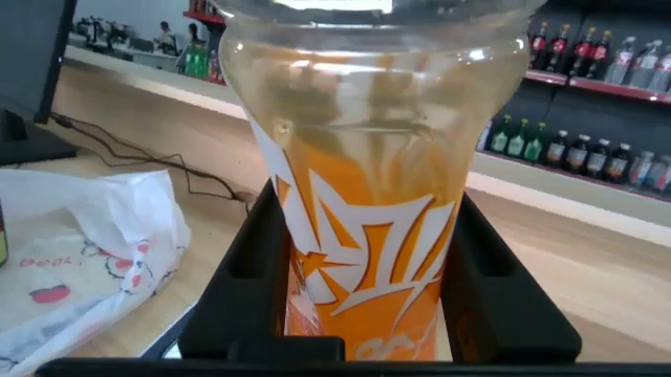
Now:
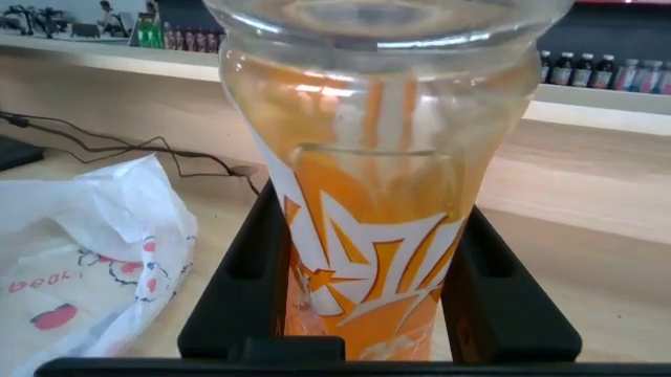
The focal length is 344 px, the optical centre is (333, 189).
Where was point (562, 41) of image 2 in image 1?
[578, 122]
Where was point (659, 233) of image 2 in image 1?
[618, 320]
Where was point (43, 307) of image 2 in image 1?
[43, 284]
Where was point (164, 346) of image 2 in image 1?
[134, 336]
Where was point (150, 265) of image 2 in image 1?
[139, 263]
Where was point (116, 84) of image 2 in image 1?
[153, 103]
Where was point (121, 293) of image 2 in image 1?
[109, 284]
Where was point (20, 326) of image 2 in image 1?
[19, 296]
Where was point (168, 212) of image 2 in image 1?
[167, 221]
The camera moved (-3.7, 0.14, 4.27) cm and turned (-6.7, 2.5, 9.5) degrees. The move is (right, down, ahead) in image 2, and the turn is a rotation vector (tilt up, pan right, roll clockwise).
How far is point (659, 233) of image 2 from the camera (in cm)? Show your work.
Match in image 1: (618, 320)
Lens distortion: small
Without the rotation = (618, 320) rotated by (6.7, -2.5, -9.5) degrees = (599, 228)
Disparity in x = 599 - 659 = -60 px
Pixels from centre = 599 - 333 = 266 px
Depth = (focal length * move right - pixels from centre * move ahead) / disparity = (344 * (-3.7) - 266 * 4.27) / (-60) = (-1272.8 - 1135.82) / (-60) = -2408.62 / (-60) = 40.1 cm
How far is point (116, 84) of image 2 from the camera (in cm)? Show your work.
Match in image 1: (153, 103)
Lens distortion: small
Without the rotation = (153, 103) rotated by (6.7, -2.5, -9.5) degrees = (111, 91)
Disparity in y = 91 - 84 = 7 px, too small to triangulate
Depth ~ 59.8 cm
